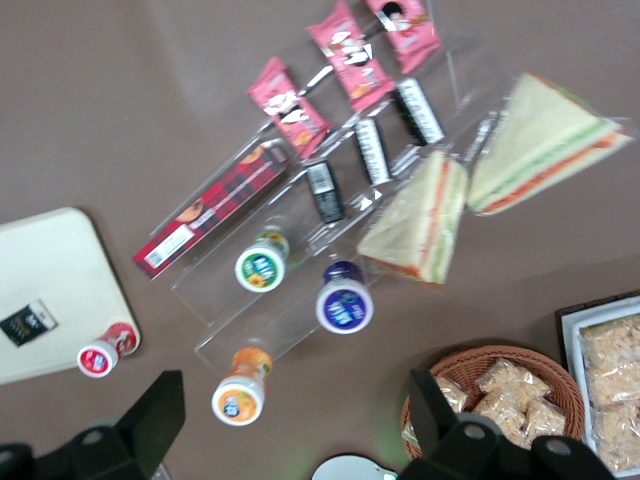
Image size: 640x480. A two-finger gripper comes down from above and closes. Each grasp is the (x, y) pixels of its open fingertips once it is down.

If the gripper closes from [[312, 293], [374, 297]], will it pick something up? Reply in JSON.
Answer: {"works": true}

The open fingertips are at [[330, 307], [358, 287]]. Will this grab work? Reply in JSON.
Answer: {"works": false, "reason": "too_narrow"}

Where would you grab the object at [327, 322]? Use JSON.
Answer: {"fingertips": [[308, 298], [379, 296]]}

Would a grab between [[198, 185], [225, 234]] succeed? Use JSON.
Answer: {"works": true}

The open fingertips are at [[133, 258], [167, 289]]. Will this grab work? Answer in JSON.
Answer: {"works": false, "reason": "slips"}

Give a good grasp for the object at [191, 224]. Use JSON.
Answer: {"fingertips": [[196, 192], [227, 228]]}

